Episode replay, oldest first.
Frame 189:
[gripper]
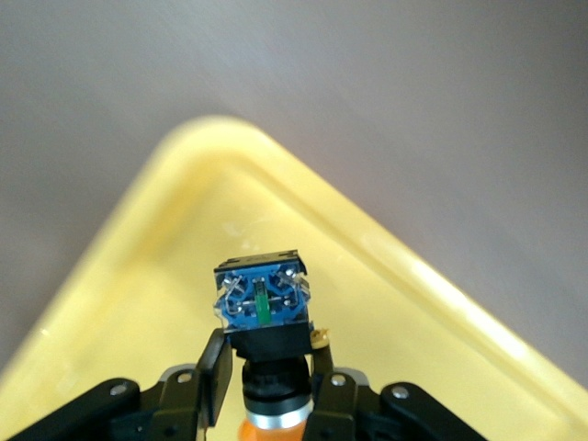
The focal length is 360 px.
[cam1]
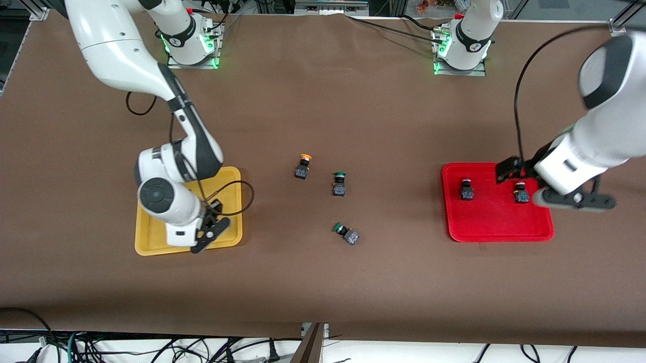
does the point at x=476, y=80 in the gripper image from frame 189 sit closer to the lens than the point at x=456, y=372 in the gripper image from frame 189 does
Yes
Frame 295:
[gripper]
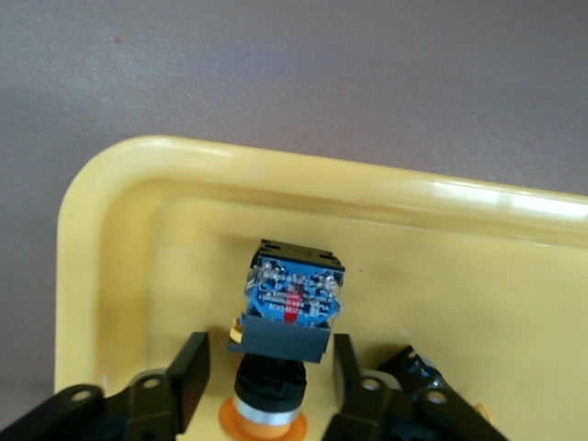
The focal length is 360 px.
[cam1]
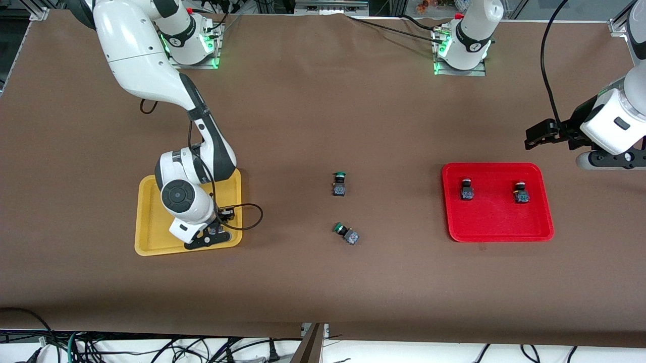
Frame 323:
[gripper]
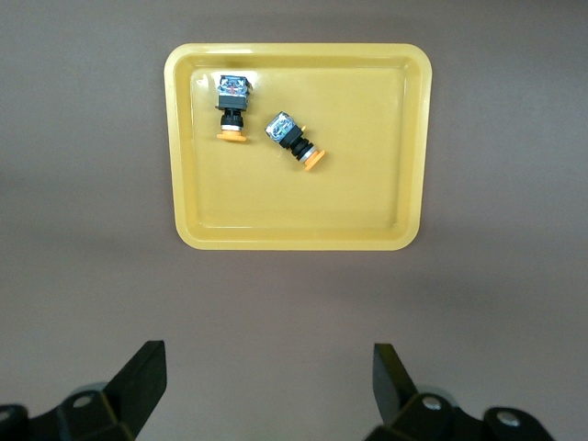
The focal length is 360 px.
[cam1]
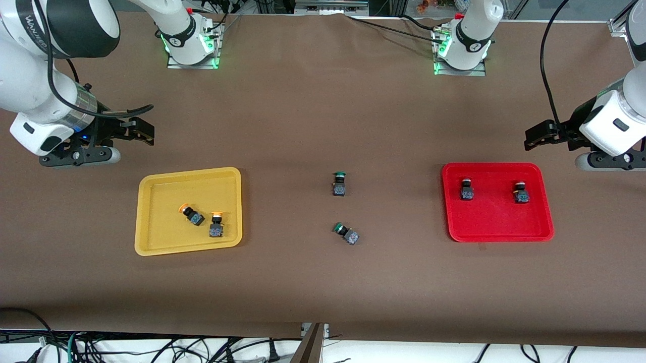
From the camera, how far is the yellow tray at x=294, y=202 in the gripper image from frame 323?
Approx. 507 millimeters
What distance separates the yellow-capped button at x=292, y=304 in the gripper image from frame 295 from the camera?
Approx. 132 millimeters
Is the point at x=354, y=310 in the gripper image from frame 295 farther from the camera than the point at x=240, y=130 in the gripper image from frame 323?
No
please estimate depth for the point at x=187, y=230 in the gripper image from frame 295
Approx. 156 millimeters
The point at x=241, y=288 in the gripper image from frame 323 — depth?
Approx. 537 millimeters
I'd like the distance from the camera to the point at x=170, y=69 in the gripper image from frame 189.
Approx. 189 millimeters
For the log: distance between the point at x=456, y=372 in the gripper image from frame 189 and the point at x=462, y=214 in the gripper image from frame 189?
Approx. 103 millimeters
